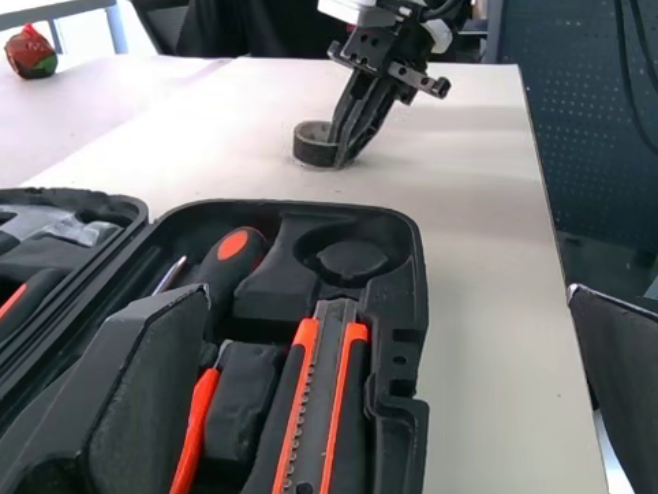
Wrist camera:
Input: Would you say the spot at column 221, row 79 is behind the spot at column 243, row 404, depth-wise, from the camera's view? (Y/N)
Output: Y.
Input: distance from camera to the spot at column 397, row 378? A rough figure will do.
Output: About 184 mm.
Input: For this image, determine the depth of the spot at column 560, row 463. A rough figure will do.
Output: About 182 mm.
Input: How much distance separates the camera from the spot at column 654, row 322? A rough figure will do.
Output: About 75 mm.
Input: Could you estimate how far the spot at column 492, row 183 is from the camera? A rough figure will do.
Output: About 389 mm.
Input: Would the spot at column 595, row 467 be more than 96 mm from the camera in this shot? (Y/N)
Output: Y.
